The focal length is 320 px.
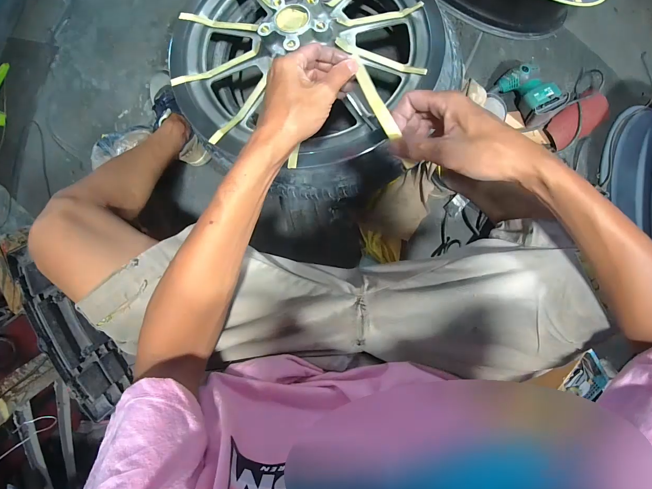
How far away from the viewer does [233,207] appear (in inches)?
10.57

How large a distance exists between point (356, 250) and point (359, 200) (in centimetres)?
11.2

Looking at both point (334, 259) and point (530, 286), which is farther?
point (334, 259)

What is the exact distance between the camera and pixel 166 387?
20.8 centimetres

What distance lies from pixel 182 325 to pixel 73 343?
56.2 cm

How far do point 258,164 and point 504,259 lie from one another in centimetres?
26.0

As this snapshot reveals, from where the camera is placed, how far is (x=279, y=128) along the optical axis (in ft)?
0.877

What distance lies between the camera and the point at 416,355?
31.7cm

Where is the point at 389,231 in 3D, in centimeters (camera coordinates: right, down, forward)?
(13.8, -2.8, 69.2)

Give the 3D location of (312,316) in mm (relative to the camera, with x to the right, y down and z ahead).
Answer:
(-15, 77, 340)

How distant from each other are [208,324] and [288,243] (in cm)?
45.2

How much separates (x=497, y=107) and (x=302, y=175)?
0.426 metres

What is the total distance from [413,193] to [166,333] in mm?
539

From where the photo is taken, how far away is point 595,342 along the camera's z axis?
0.813 ft

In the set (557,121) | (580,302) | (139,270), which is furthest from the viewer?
(557,121)

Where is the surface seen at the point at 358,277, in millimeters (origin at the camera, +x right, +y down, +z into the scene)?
(36, 38, 363)

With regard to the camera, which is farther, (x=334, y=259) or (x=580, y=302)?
(x=334, y=259)

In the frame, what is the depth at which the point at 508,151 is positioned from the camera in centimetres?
21.9

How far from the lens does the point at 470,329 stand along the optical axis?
0.967 feet

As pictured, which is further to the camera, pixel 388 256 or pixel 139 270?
pixel 388 256

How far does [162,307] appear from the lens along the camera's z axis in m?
0.255

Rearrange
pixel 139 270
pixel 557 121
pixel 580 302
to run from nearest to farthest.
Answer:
pixel 580 302 → pixel 139 270 → pixel 557 121

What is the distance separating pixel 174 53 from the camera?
430 millimetres
